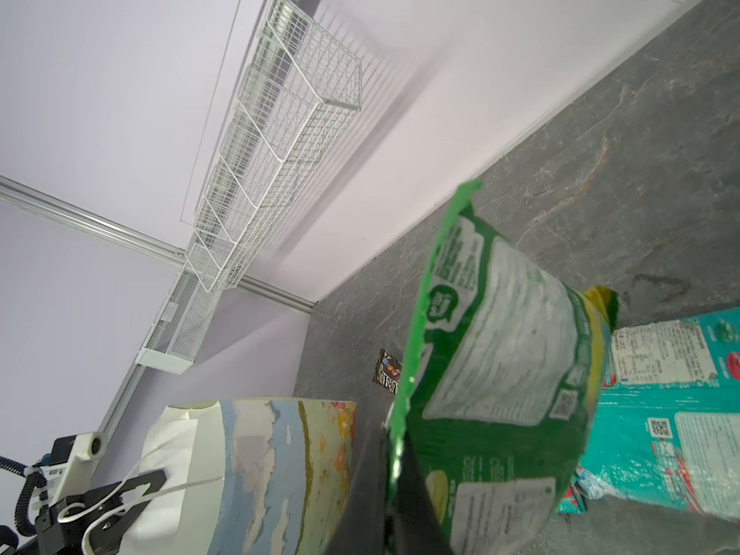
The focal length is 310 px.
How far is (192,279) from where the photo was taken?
0.92 m

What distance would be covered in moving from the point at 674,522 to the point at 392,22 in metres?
0.56

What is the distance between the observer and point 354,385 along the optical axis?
2.117ft

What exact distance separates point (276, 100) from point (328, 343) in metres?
0.55

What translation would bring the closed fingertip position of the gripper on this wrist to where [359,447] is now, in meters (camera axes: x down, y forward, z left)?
(0.232, 0.465, 0.022)

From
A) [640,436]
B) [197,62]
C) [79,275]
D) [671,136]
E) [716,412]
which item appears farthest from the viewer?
[79,275]

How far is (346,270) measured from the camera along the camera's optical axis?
89.9cm

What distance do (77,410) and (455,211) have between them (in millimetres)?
940

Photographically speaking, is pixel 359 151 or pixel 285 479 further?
pixel 359 151

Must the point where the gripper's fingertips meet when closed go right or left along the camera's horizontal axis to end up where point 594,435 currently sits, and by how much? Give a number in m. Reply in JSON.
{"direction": "right", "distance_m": 0.178}

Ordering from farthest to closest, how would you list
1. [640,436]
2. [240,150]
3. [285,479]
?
1. [240,150]
2. [285,479]
3. [640,436]

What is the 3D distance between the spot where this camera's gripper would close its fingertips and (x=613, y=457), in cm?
24.1

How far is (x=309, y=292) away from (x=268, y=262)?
167mm

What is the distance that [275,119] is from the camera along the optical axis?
1.804ft

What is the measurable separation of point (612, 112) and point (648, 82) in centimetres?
4.1

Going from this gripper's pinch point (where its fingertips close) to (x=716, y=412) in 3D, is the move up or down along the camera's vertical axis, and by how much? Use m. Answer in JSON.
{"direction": "down", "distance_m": 0.036}

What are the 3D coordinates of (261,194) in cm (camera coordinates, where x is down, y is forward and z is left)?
(-17.4, 70.4, 24.1)

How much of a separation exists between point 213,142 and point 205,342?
0.53 meters

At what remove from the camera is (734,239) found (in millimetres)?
239

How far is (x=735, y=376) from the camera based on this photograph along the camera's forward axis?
0.652 feet

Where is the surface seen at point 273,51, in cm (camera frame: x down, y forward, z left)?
(-29.7, 43.8, 13.5)

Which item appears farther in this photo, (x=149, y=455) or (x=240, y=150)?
(x=240, y=150)

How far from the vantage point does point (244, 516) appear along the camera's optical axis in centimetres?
34.8

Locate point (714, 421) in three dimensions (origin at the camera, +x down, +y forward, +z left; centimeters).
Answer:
(9.0, 19.8, -23.0)

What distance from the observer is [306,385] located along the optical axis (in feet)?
2.81

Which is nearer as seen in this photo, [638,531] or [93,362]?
[638,531]

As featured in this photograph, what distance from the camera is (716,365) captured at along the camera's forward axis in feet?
0.68
